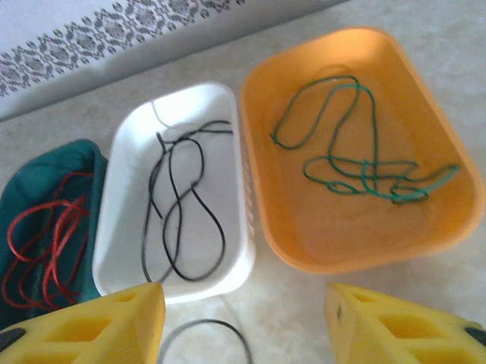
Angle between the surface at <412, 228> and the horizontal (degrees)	1 degree
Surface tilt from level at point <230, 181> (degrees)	1 degree
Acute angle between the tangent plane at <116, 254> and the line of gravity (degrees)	6 degrees
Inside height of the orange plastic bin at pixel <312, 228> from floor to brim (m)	0.06 m
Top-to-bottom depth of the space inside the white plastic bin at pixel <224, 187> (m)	0.06 m
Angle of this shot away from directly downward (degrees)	34 degrees
